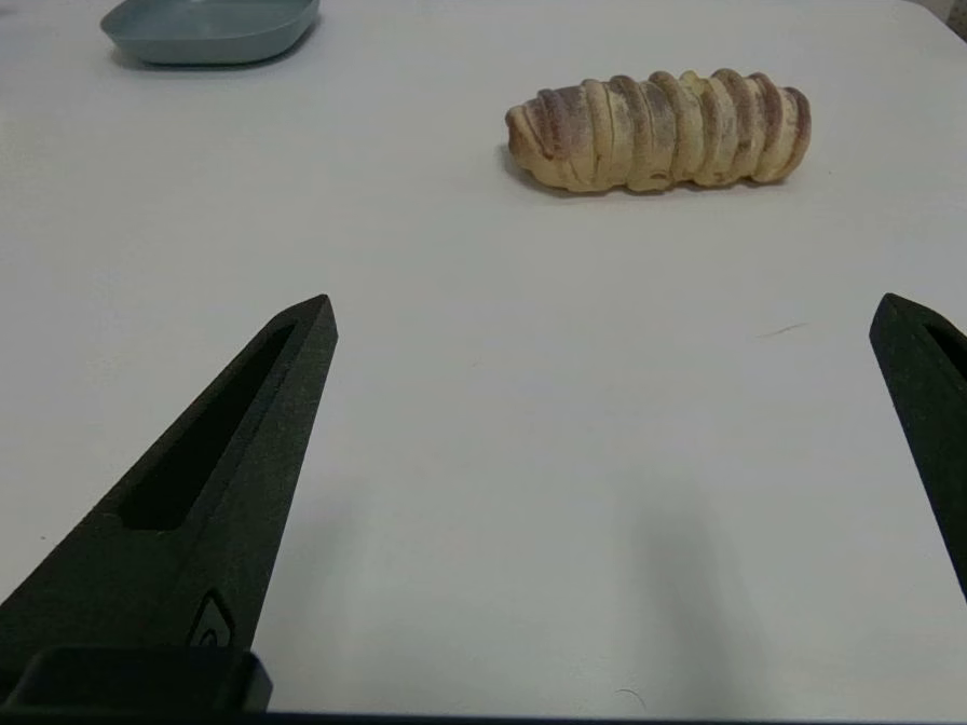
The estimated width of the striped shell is 5.8cm.
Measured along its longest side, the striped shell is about 14.4cm.
